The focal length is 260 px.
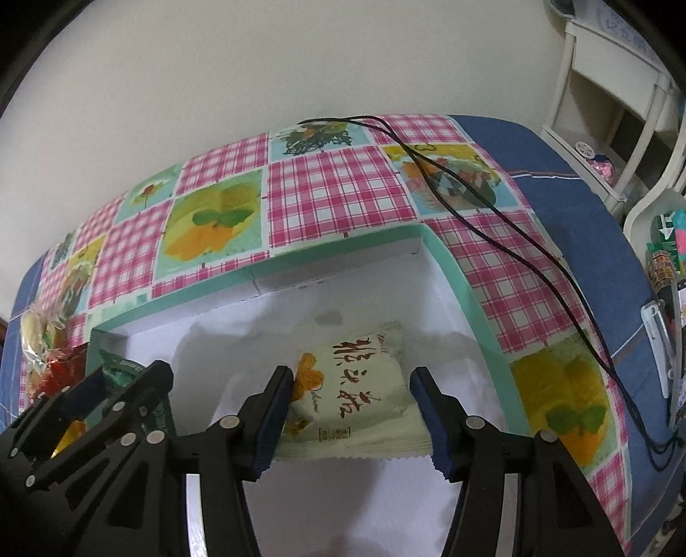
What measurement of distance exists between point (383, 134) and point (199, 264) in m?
0.248

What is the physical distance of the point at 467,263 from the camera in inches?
7.27

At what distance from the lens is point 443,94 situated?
28.5 centimetres

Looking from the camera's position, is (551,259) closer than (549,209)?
Yes

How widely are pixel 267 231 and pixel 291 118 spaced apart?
210mm

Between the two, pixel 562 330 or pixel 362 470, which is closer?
pixel 362 470

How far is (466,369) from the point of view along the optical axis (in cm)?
14.7

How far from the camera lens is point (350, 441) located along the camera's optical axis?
0.091 m

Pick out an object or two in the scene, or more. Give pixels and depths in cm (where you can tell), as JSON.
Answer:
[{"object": "black cable", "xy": [472, 214]}, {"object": "cream packet", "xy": [360, 394], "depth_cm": 10.5}]

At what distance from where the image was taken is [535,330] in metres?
0.156

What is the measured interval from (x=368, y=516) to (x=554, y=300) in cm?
20.3

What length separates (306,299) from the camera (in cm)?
17.6

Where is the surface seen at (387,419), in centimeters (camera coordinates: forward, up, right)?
(9.7, -4.7, 1.6)

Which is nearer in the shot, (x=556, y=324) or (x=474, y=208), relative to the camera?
(x=556, y=324)

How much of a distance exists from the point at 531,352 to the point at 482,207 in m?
0.136

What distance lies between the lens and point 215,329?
17.0cm

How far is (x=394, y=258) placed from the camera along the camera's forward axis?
0.183 m

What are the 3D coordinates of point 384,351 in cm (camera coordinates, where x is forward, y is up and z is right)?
(12.4, -2.4, 1.8)
